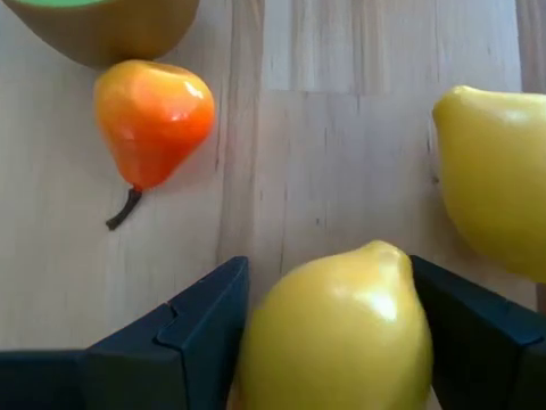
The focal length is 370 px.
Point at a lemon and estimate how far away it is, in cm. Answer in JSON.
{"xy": [336, 330], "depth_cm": 7.1}
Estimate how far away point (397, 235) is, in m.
0.112
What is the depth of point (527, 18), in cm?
12.6
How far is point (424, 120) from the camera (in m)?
0.119
